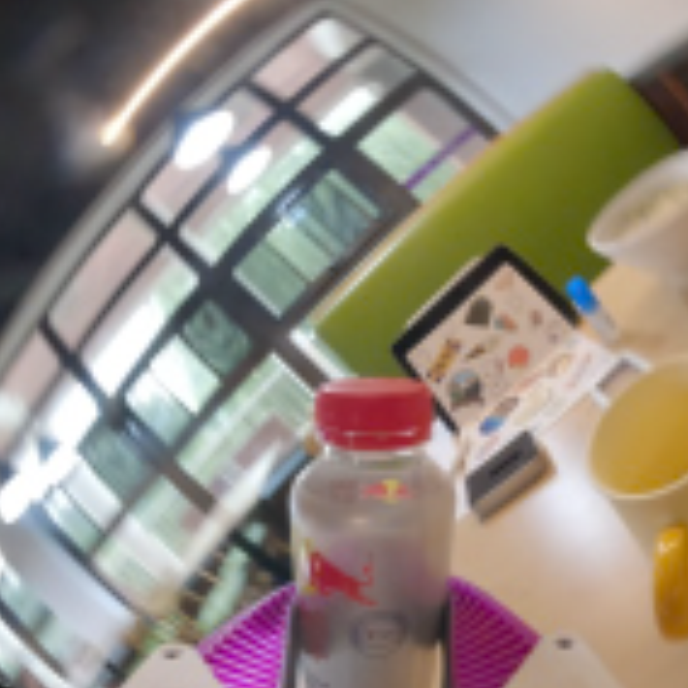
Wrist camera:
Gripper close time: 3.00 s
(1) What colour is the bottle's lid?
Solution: red
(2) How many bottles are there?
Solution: one
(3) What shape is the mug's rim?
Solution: round
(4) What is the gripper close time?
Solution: 3.00 s
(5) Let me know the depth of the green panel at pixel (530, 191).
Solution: It's about 102.9 centimeters away.
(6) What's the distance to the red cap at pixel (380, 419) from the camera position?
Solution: It's 9.8 centimeters away.
